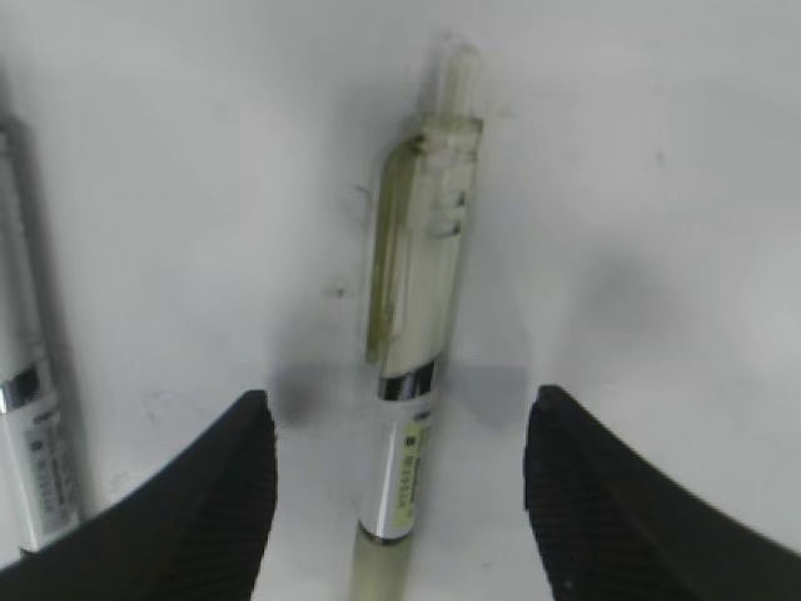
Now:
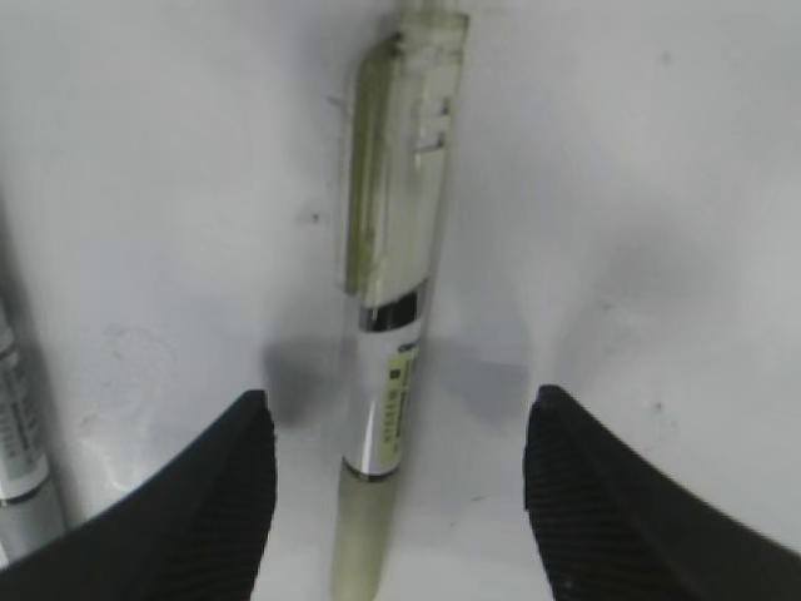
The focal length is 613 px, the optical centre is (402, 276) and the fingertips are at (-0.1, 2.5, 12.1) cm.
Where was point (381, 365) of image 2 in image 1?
[397, 433]
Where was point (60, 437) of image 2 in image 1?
[92, 494]
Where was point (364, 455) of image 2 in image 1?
[379, 519]
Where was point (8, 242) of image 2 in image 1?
[58, 309]
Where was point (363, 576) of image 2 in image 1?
out of view
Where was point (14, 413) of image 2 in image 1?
[53, 470]
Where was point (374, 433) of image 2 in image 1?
[390, 498]
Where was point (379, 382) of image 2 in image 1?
[395, 449]
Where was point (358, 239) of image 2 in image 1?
[379, 313]
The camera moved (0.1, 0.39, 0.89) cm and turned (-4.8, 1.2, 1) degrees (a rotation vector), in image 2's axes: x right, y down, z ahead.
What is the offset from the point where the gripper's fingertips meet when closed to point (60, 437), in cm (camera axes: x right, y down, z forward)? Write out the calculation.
In image 1: (92, 494)
Lens distortion: small
With the camera's turn undone = (92, 494) rotated by (4.8, -1.2, -1) degrees = (87, 445)
Disparity in x = 87 − 60 = 27 px
Pixels from centre = 87 − 402 = -315 px
Depth = (focal length × move right − pixels from centre × move ahead) ÷ disparity = (613 × 0.1 − (-315) × 0.89) ÷ 27 = (61.3 − (-280.35)) ÷ 27 = 341.65 ÷ 27 = 12.7 cm
Right of the camera = (x − centre x) × depth ÷ focal length = (60 − 402) × 12.7 ÷ 613 = -7.1 cm
Down from the camera = (y − centre y) × depth ÷ focal length = (437 − 276) × 12.7 ÷ 613 = 3.3 cm
From the fingertips = (right, down, depth) − fingertips = (-7.1, 3.3, 12.7) − (-0.1, 2.5, 12.1) = (-7.0, 0.8, 0.6) cm
Between the fingers? no
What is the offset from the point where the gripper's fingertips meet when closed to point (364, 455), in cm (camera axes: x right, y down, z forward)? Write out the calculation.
In image 1: (379, 519)
Lens distortion: small
With the camera's turn undone = (379, 519) rotated by (4.8, -1.2, -1) degrees = (371, 462)
Disparity in x = 371 − 364 = 7 px, too small to triangulate
Estimated depth ≈ 11.9 cm
Right of the camera = (x − centre x) × depth ÷ focal length = (364 − 402) × 11.9 ÷ 613 = -0.7 cm
Down from the camera = (y − centre y) × depth ÷ focal length = (455 − 276) × 11.9 ÷ 613 = 3.5 cm
From the fingertips = (right, down, depth) − fingertips = (-0.7, 3.5, 11.9) − (-0.1, 2.5, 12.1) = (-0.6, 1.0, -0.2) cm
Between the fingers? yes
